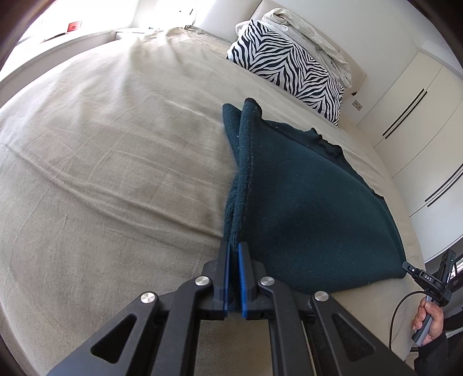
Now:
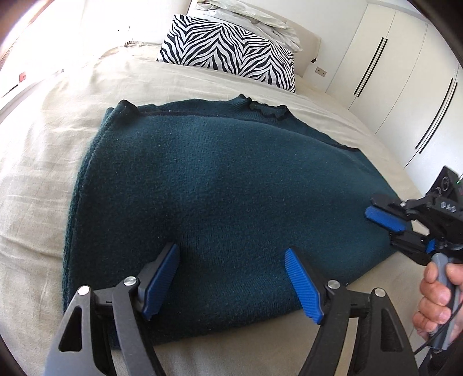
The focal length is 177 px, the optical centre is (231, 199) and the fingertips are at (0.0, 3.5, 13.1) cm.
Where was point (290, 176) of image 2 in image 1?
[349, 209]
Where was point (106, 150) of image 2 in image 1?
[257, 156]
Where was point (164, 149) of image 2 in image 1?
[287, 166]
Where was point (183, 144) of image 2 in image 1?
[296, 165]
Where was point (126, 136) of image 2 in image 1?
[263, 145]
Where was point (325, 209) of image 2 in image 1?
[364, 235]
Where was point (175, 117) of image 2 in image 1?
[283, 137]
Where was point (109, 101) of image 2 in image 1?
[209, 93]
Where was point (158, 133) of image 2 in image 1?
[279, 150]
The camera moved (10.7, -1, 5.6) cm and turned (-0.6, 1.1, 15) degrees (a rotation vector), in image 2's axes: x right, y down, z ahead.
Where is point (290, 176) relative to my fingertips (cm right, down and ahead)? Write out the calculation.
In image 1: (349, 209)
Lens distortion: too large to triangulate
Depth ≈ 16.3 cm
Right of the camera ≈ 5.7 cm
Down from the camera ≈ -2.2 cm
Offset = (right, down, depth) − fingertips = (5.7, -2.2, 16.3) − (0.0, 3.5, 13.1) = (5.7, -5.7, 3.2) cm
Between the fingers? no
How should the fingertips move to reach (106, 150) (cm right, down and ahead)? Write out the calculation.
In image 1: (257, 156)
Lens distortion: too large to triangulate
Depth ≈ 11.1 cm
Right of the camera ≈ -9.9 cm
Down from the camera ≈ -3.9 cm
Offset = (right, down, depth) − fingertips = (-9.9, -3.9, 11.1) − (0.0, 3.5, 13.1) = (-9.9, -7.4, -2.0) cm
Between the fingers? no
